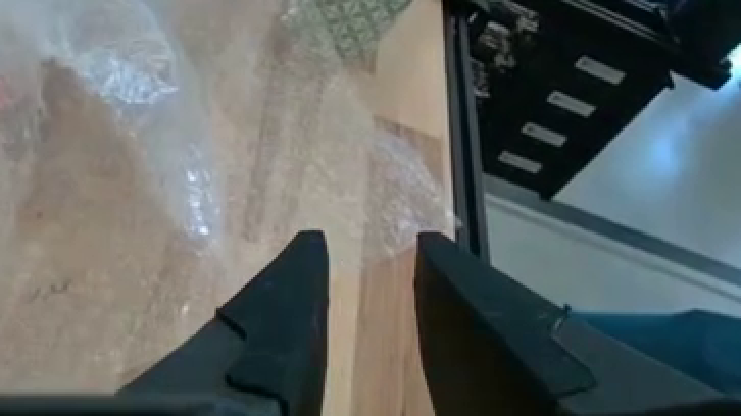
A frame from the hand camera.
**Question:** Operator question: is the bubble wrap at <121, 188> to the gripper's left in this view? Return a boolean.
**Answer:** True

**Question:** How far must the end effector move forward until its tips are level with the bubble wrap at <121, 188>?
**Answer:** 17.0 cm.

